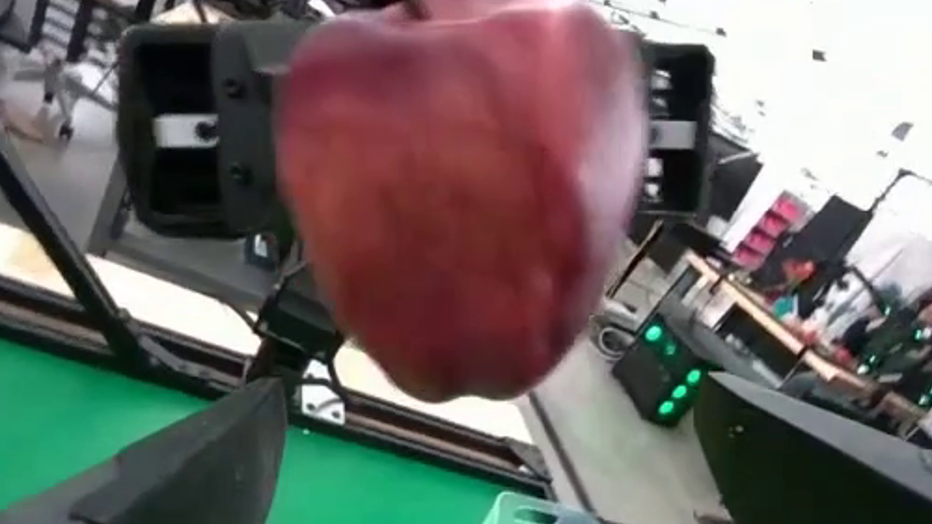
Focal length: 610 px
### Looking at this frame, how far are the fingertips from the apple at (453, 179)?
About 1.7 in.

